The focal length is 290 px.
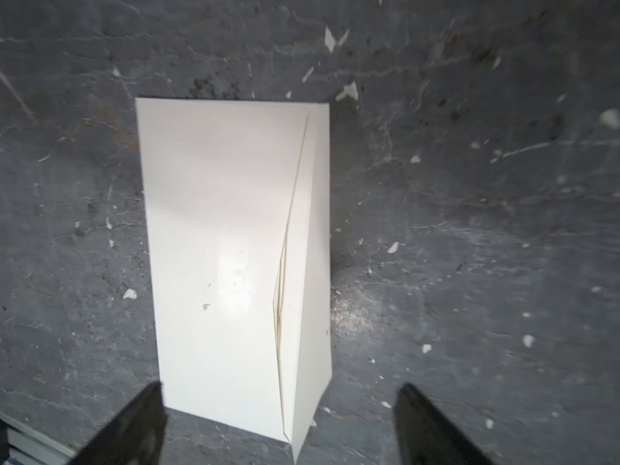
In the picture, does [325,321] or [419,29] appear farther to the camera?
[325,321]

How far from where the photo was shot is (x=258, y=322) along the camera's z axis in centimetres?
18.9

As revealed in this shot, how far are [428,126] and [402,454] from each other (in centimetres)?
12.9

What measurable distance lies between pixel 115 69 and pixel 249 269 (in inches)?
5.47

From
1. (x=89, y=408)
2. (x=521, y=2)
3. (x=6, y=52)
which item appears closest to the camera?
(x=521, y=2)

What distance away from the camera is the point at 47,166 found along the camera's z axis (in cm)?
18.5

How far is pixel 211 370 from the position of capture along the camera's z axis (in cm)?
20.5

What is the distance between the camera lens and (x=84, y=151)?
0.18 m

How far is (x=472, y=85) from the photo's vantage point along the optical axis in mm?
139

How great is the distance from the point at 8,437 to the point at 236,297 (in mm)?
347

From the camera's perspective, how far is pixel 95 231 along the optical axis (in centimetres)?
19.3

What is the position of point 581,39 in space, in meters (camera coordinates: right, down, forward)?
(0.110, -0.074, 0.130)

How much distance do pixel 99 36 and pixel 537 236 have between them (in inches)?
10.22

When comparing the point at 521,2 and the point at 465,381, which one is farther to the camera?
the point at 465,381

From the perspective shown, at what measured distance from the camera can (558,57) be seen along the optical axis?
0.434 feet

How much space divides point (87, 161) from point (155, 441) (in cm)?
17.8

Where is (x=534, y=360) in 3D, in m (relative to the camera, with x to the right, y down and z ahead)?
(0.121, 0.065, 0.168)

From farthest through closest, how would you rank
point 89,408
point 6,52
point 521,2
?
point 89,408 > point 6,52 > point 521,2

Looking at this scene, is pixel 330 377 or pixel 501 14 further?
pixel 330 377

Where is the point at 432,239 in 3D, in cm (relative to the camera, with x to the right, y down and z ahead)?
(6.4, 0.4, 15.9)

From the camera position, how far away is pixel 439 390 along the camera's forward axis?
0.18 meters

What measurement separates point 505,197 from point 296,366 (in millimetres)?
153

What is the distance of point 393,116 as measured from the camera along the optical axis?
146mm
